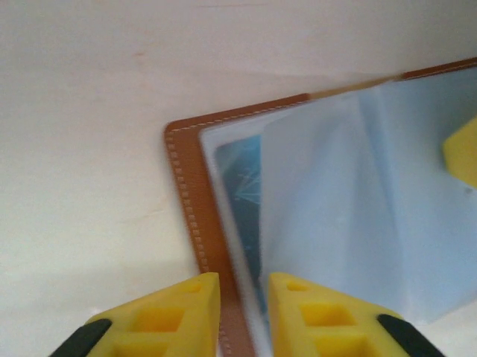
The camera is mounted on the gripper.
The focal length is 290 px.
How far is the cloudy sleeve leaf at (350, 193) beyond where the jaws currently end, along the gripper axis? Give it in metres. Leave out the unit.
Answer:
0.035
Is the card at (240, 186) within a radius of 0.02 meters around the gripper fingertips?
Answer:
Nope.
Looking at the image, is the cloudy sleeve leaf at (350, 193) situated on the gripper's left or right?
Answer:
right
On the wrist camera, does the arm need to shift up or down to be pointed dead at the cloudy sleeve leaf at (350, 193)?
Answer:
up
